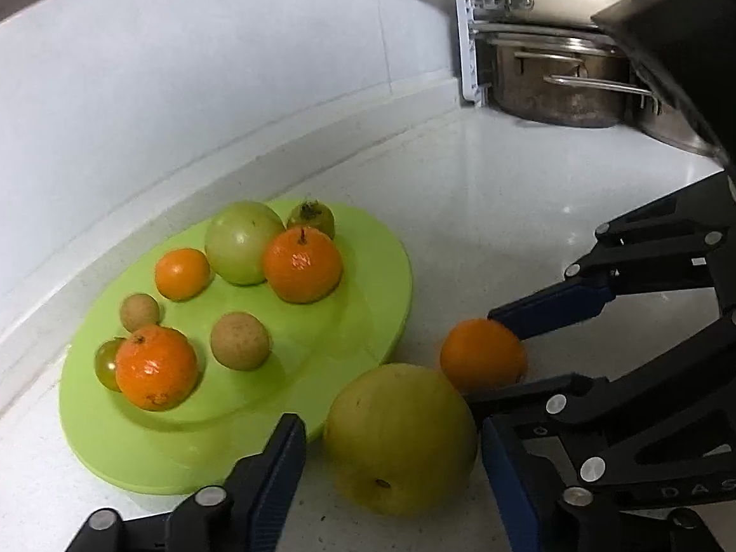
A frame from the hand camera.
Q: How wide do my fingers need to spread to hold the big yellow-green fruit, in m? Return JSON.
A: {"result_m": 0.044}
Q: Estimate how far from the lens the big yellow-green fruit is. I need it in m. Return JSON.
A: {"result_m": 0.102}
